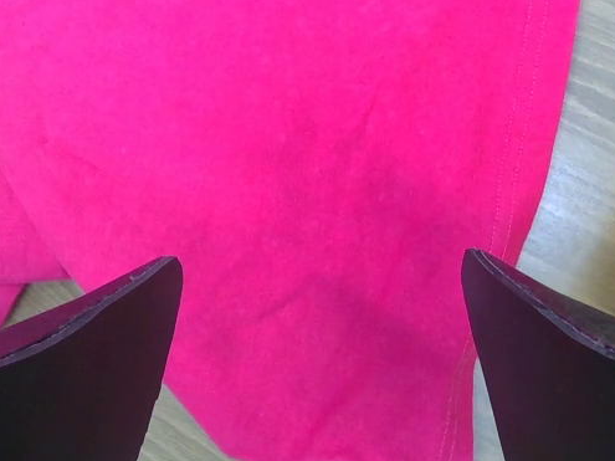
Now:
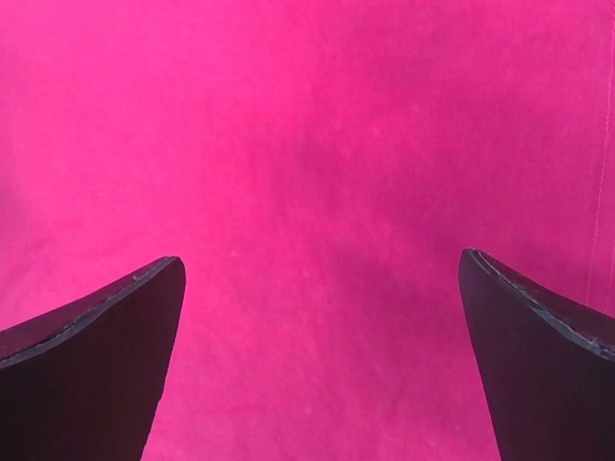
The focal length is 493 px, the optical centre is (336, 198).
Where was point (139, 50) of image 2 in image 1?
out of view
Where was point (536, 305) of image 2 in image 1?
on the gripper
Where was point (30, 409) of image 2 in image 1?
on the gripper
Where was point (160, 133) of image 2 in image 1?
out of view
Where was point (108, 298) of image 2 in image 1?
on the gripper
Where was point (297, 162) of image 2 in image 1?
out of view
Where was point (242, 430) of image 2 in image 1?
[229, 209]
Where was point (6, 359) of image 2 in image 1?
on the gripper
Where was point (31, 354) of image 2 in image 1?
on the gripper
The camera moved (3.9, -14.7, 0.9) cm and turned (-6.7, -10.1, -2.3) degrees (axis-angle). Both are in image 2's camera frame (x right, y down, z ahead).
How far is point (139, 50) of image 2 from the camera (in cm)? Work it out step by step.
Match in image 1: out of view, so can't triangulate
Estimated depth: about 24.4 cm
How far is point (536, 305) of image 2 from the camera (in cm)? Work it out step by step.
Match in image 1: it moves with the camera, so can't triangulate
Estimated depth: about 9.8 cm
